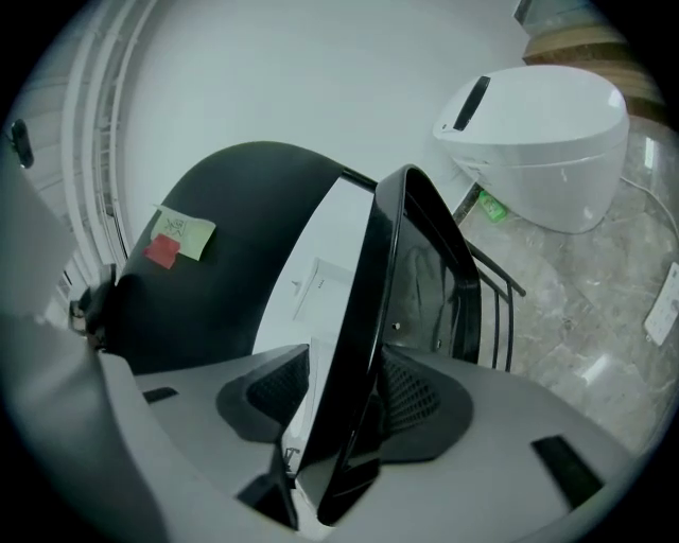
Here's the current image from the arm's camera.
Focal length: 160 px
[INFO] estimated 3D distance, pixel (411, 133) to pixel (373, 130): 18.6 cm
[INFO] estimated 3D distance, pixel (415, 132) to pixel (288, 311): 146.3 cm
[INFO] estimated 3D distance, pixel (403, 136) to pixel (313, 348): 140.1 cm
